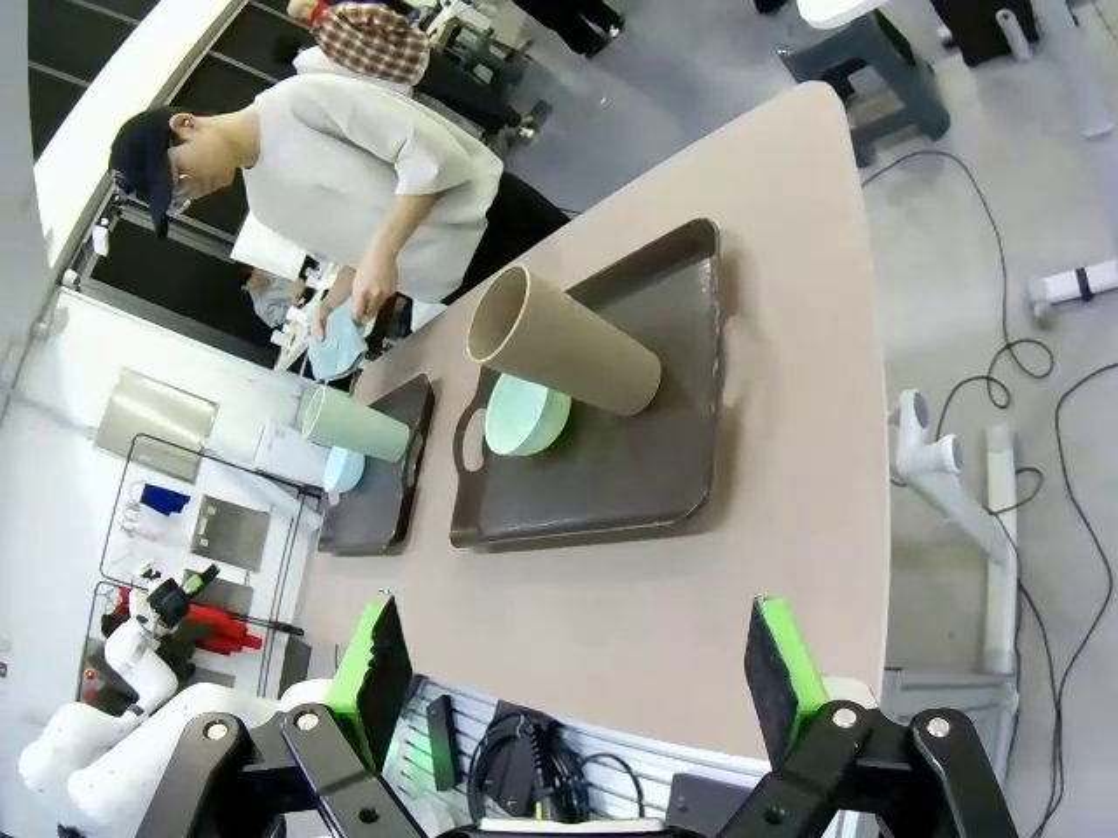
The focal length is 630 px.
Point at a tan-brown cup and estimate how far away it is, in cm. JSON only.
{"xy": [537, 336], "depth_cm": 47.0}
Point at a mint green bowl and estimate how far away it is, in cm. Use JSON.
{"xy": [526, 414], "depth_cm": 63.2}
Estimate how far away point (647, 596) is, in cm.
49.5
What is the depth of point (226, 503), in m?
4.031
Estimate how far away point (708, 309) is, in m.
0.543
